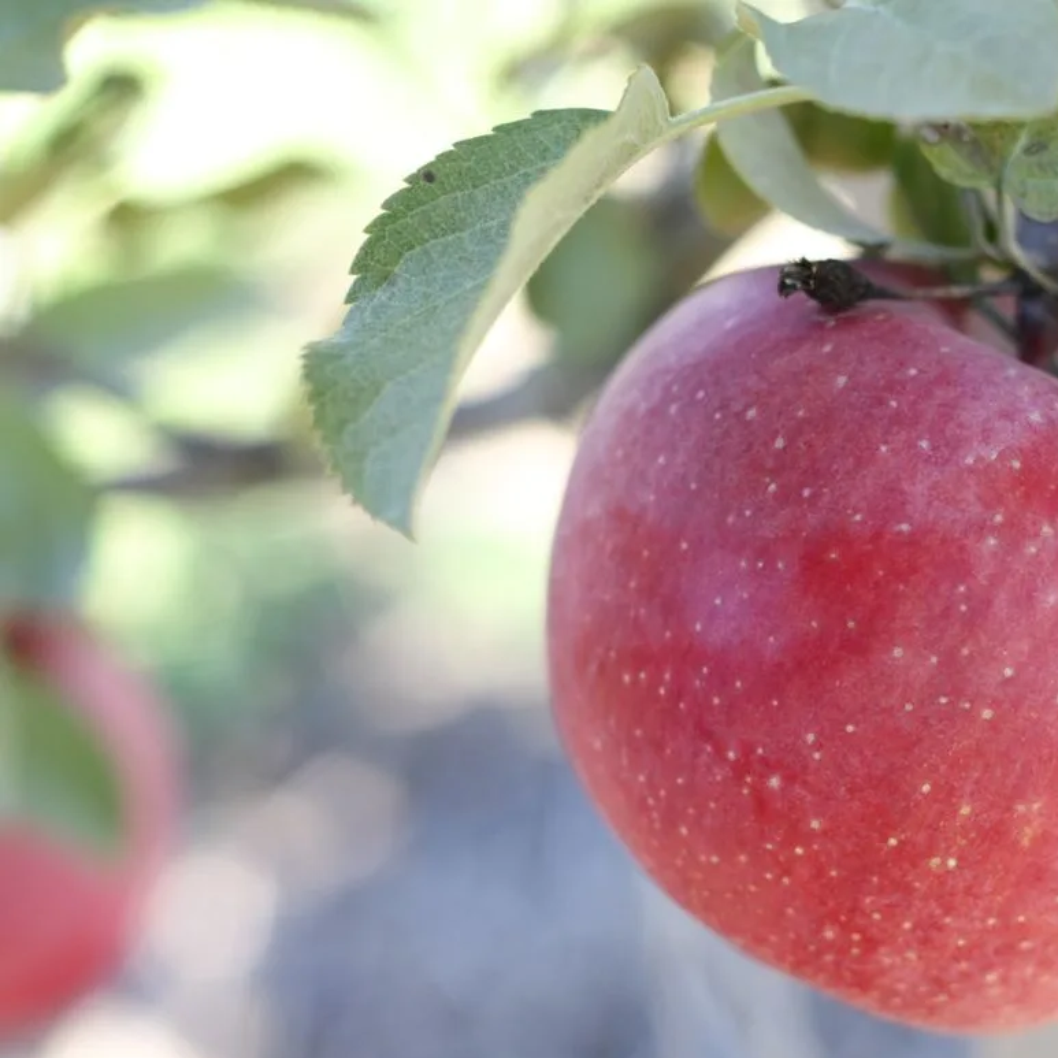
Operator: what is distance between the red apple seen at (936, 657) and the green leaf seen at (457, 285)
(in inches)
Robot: 2.4 inches
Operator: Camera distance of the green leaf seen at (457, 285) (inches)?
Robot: 8.7 inches
